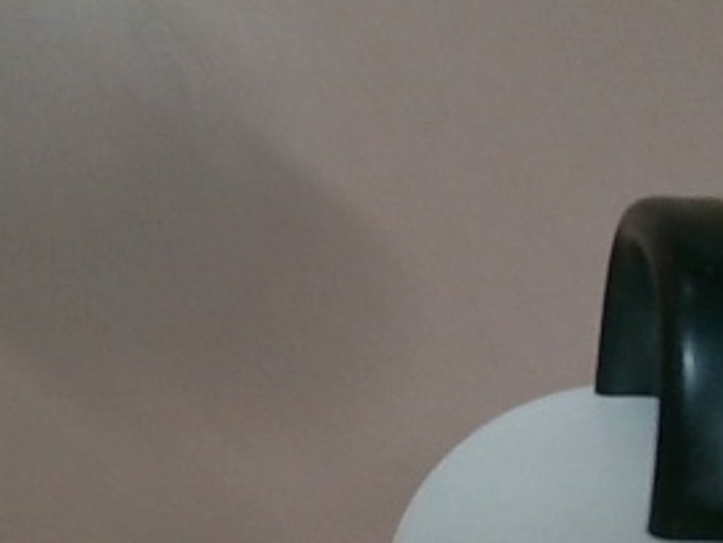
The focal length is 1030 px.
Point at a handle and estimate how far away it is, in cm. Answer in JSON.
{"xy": [703, 361], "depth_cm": 11.0}
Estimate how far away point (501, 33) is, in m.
0.36
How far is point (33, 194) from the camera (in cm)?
36.4
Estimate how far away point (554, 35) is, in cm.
36.2
